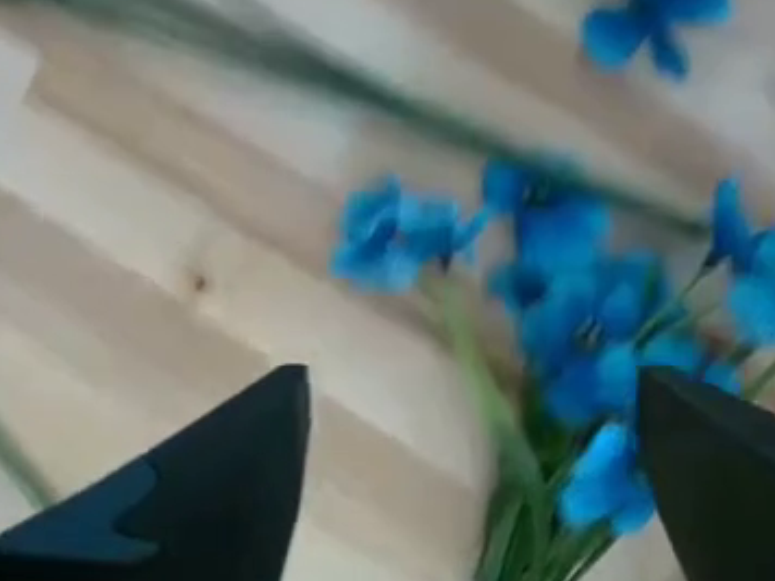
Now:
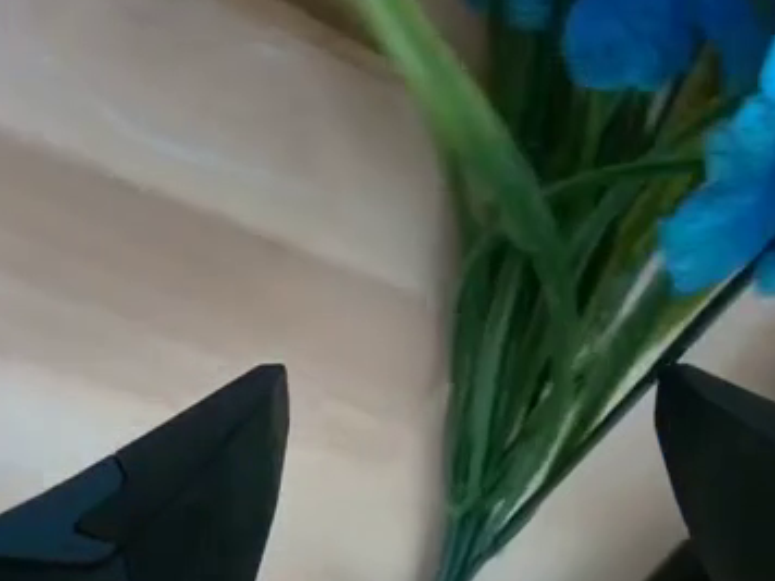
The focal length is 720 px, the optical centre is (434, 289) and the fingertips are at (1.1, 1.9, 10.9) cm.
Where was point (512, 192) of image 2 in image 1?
[520, 456]
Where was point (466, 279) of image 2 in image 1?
[494, 493]
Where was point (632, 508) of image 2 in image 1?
out of view
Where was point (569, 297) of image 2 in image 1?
[544, 521]
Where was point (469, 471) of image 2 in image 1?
out of view
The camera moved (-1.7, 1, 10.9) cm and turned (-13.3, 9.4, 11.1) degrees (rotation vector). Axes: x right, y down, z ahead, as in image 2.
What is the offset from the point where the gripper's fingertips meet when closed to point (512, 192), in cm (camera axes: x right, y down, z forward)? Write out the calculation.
Same point in image 1: (520, 456)
Lens distortion: small
Without the rotation = (520, 456) rotated by (13.3, -9.4, -11.1) degrees = (415, 278)
Disparity in x = 415 - 512 = -97 px
Pixels from centre = 415 - 434 = -19 px
Depth = (focal length * move right - pixels from centre * move ahead) / disparity = (720 * (-1.7) - (-19) * 10.9) / (-97) = (-1224 - (-207.1)) / (-97) = -1016.9 / (-97) = 10.5 cm
Right of the camera = (x - centre x) * depth / focal length = (512 - 434) * 10.5 / 720 = 1.1 cm
Down from the camera = (y - centre y) * depth / focal length = (192 - 289) * 10.5 / 720 = -1.4 cm
From the fingertips = (right, down, depth) - fingertips = (1.1, -1.4, 10.5) - (1.1, 1.9, 10.9) = (0.0, -3.3, -0.4) cm
If I closed now, would that point be between the fingertips? no
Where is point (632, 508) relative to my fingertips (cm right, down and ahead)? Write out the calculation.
Same point in image 1: out of view, so can't triangulate
Depth: about 17.0 cm
Right of the camera = (x - centre x) * depth / focal length = (632 - 434) * 17.0 / 720 = 4.7 cm
Down from the camera = (y - centre y) * depth / focal length = (508 - 289) * 17.0 / 720 = 5.2 cm
From the fingertips = (right, down, depth) - fingertips = (4.7, 5.2, 17.0) - (1.1, 1.9, 10.9) = (3.6, 3.3, 6.1) cm
If I closed now, would that point be between the fingertips? no
